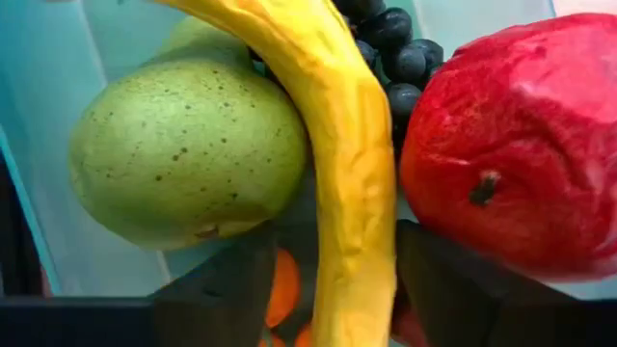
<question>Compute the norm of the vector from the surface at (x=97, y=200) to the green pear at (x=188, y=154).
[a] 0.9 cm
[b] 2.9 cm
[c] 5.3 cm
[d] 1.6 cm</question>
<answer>[b] 2.9 cm</answer>
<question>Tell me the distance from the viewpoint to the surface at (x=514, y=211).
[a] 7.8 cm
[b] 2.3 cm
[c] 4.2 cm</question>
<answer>[a] 7.8 cm</answer>
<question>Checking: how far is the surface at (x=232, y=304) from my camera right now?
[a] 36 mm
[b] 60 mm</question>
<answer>[b] 60 mm</answer>
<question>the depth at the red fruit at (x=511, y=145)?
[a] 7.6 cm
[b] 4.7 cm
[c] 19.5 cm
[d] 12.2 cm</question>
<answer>[a] 7.6 cm</answer>
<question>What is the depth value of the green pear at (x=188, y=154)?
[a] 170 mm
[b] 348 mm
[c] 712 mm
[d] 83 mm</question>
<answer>[d] 83 mm</answer>
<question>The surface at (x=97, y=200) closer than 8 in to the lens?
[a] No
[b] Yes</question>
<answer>[b] Yes</answer>
